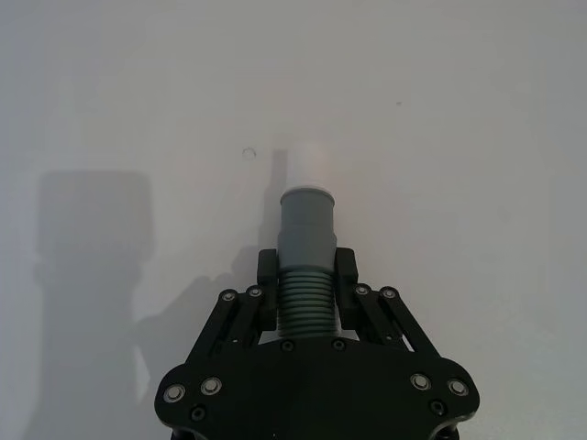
Which one is more in the foreground, the surface at <550, 130> or the surface at <376, 311>?
the surface at <376, 311>
Estimate the distance between the camera and the surface at <392, 74>. (in centimetres)
approx. 22.6cm
camera to the surface at <243, 67> distance pls
(in centimetres)
approx. 21.5cm
How far is the surface at <342, 77> from me, looking through this camera? (in centimetres)
approx. 22.1cm
Camera-to-surface at <358, 97> range? (in centimetres)
approx. 21.7cm
What distance separates the surface at <159, 36> from the camera? (in centimetres)
approx. 21.6cm
